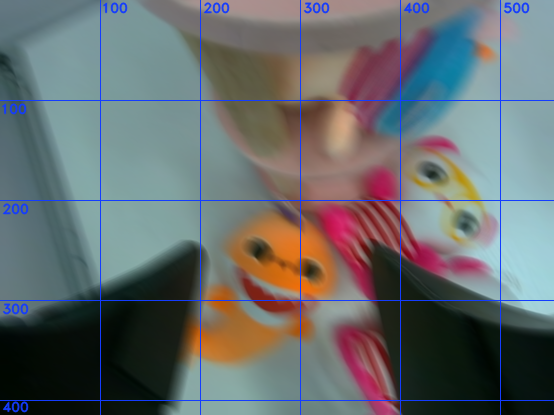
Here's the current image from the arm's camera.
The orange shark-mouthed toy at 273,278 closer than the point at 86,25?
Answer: yes
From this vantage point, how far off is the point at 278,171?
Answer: approx. 25.5 centimetres
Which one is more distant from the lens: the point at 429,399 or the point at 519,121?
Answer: the point at 519,121
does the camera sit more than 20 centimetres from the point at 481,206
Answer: yes
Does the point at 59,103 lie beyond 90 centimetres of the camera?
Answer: no
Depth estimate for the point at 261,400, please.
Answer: approx. 40.8 centimetres
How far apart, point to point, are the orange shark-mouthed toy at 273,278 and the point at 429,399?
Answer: approx. 25.7 centimetres
